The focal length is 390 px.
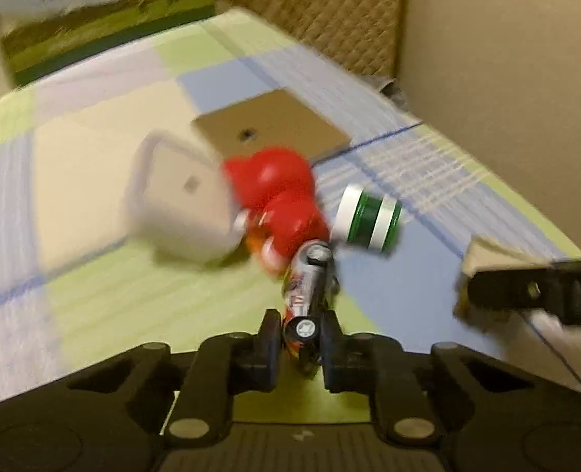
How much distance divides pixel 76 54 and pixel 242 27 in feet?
0.677

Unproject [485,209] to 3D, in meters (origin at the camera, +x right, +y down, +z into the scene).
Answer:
(0.138, -0.018, 0.247)

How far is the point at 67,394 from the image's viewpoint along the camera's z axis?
0.213 feet

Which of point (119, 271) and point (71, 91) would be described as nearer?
point (119, 271)

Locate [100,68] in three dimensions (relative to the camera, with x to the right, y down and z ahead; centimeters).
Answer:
(-20.8, -18.0, 35.4)

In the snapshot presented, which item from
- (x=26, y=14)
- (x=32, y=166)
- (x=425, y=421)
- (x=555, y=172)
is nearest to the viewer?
(x=425, y=421)

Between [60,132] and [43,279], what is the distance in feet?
0.499

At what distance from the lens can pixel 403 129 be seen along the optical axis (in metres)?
0.303

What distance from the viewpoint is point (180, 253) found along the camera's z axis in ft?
0.635

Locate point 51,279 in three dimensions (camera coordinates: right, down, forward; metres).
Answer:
(-0.141, 0.027, 0.196)

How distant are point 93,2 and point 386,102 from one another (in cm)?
33.4

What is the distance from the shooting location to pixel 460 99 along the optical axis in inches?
29.77

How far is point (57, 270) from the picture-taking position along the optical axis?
200 mm

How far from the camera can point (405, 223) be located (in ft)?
0.776

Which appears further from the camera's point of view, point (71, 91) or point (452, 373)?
point (71, 91)

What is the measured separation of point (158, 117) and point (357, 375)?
272 millimetres

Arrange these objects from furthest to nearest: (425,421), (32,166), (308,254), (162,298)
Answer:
(32,166), (162,298), (308,254), (425,421)

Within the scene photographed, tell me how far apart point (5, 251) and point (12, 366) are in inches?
3.29

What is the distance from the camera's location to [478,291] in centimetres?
15.7

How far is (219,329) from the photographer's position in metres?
0.186

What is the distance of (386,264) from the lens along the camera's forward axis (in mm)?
215

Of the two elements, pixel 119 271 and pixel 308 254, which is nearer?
pixel 308 254

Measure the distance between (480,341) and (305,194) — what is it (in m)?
0.124
